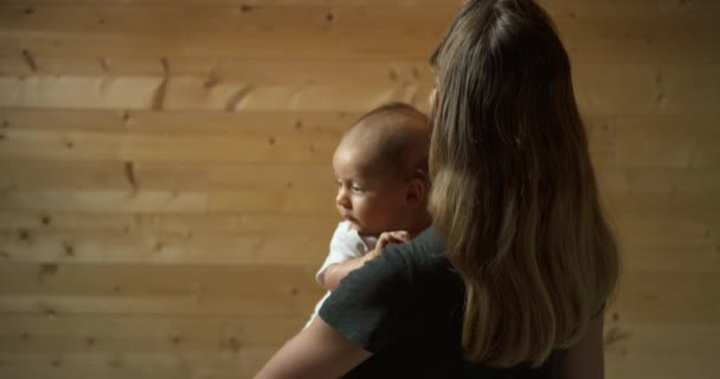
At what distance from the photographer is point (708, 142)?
245 cm

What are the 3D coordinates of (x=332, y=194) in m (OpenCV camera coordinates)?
(-0.09, 0.02, 2.41)

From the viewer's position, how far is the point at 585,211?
3.22 ft

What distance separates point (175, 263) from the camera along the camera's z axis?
2.46m

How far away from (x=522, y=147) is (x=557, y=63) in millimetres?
110

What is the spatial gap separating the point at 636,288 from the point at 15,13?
2163mm

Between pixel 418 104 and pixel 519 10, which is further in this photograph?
pixel 418 104

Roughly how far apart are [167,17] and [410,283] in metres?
1.72

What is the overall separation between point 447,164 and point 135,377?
191 cm

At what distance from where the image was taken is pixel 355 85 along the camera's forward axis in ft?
7.88

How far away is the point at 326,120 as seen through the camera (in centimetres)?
240

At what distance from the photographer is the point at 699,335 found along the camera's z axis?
2.51 meters

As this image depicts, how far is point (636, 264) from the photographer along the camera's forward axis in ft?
8.19

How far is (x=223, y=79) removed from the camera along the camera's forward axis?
2.40 metres

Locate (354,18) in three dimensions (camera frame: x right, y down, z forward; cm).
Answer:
(-2, -53, 238)

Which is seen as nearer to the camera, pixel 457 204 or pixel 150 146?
pixel 457 204

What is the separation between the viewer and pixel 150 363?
8.22 ft

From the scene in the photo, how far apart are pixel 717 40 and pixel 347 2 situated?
46.1 inches

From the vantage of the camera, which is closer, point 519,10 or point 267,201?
point 519,10

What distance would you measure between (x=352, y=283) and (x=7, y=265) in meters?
1.91

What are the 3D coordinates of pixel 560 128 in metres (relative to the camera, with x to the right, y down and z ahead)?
(0.25, -0.07, 0.93)
